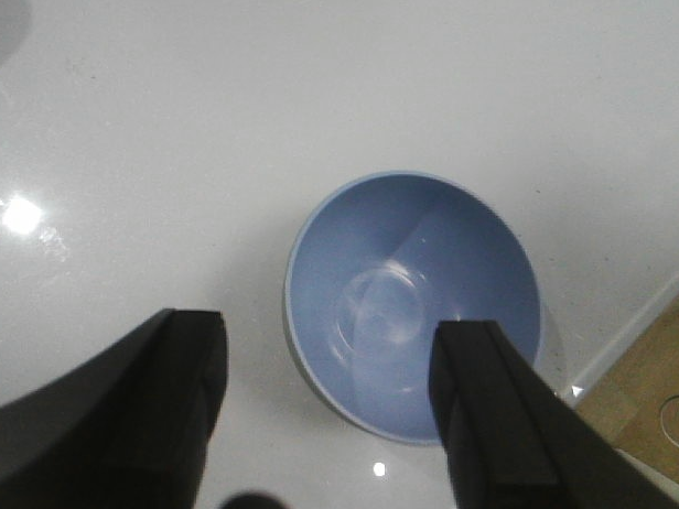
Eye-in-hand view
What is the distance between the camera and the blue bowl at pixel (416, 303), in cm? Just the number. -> 32.1
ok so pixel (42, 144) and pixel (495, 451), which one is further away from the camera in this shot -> pixel (42, 144)
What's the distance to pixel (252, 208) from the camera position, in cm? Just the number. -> 34.0
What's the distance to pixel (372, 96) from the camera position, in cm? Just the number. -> 36.7
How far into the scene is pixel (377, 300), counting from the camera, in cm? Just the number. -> 31.7
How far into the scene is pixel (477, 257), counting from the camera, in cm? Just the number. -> 30.5
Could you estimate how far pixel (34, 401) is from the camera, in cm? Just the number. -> 7.9
